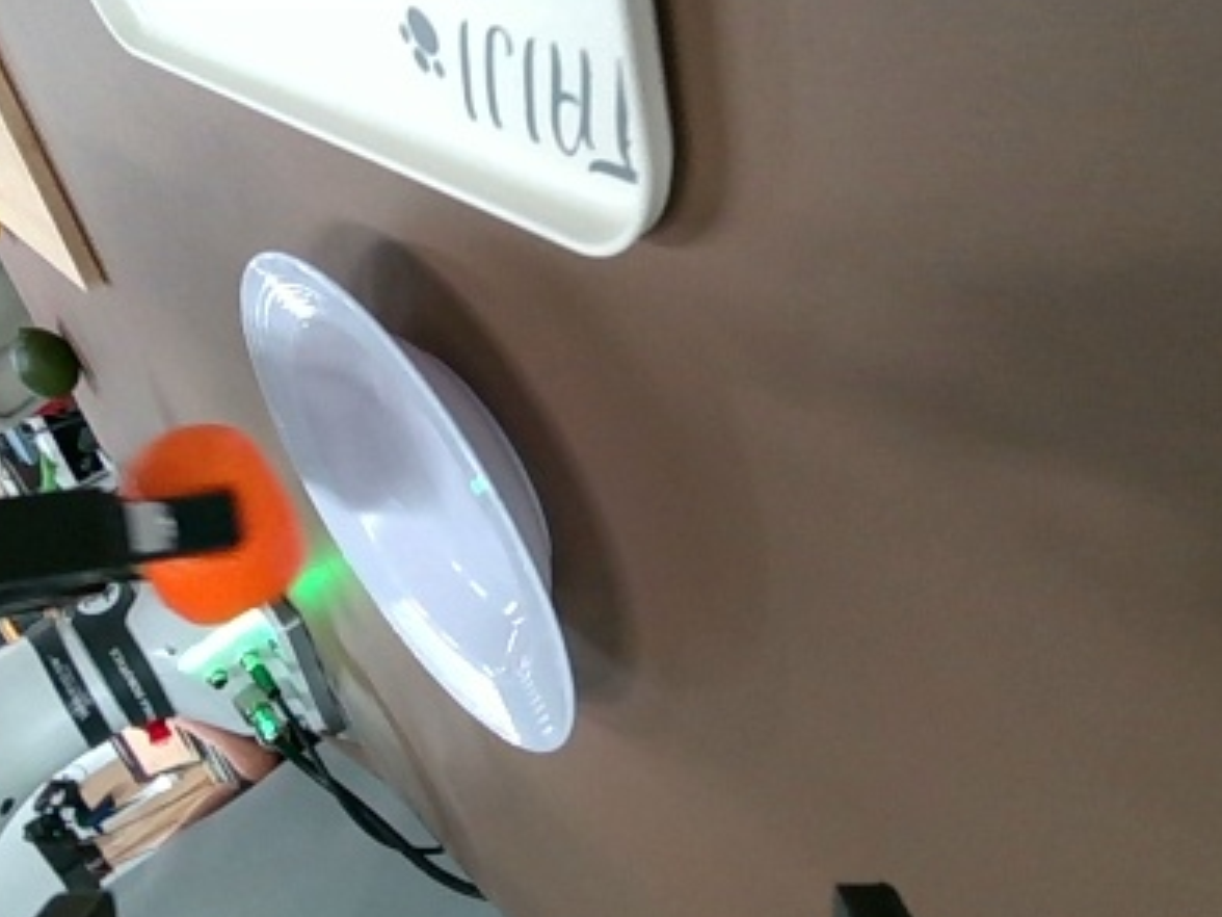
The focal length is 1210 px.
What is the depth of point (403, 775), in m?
0.97
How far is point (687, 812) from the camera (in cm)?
47.7
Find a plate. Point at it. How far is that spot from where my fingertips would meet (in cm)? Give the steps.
Where the fingertips would meet: pixel (479, 903), depth ≈ 16.4 cm
Plate: pixel (416, 481), depth ≈ 50.5 cm
Ahead = object depth − fingertip depth = 50.5 − 16.4 = 34.1 cm
Right of the fingertips ≈ -4.9 cm
Down from the fingertips ≈ -5.2 cm
Total distance = √(ahead² + right² + down²) = √(34.1² + (-4.9)² + (-5.2)²) = 34.8 cm
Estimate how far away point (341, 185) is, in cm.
44.3
